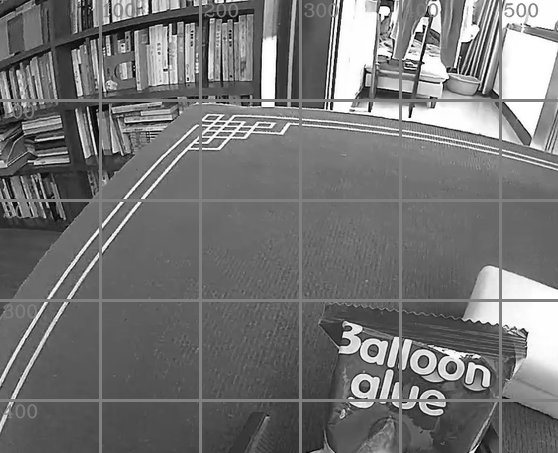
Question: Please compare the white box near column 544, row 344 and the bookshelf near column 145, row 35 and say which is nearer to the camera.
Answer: The white box.

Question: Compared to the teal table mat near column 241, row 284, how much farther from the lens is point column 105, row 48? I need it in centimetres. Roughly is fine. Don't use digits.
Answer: One hundred one centimetres.

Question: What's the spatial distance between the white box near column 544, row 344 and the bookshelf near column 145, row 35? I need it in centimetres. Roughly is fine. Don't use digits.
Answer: One hundred thirty-five centimetres.

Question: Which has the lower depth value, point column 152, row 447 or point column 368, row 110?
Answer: Point column 152, row 447.

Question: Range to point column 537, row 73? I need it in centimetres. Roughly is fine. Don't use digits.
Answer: Two hundred fifty-five centimetres.

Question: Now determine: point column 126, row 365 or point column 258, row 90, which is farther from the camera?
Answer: Point column 258, row 90.

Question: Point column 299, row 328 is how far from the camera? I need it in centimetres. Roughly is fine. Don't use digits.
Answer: Sixteen centimetres.

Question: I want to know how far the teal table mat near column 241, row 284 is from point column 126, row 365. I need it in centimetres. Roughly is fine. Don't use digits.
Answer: Seven centimetres.

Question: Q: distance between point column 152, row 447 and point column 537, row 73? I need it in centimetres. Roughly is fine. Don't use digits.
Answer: Three hundred forty-eight centimetres.

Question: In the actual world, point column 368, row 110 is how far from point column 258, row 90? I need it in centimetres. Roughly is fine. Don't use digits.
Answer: Two hundred three centimetres.

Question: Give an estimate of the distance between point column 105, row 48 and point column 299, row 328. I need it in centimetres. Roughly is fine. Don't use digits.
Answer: One hundred forty centimetres.

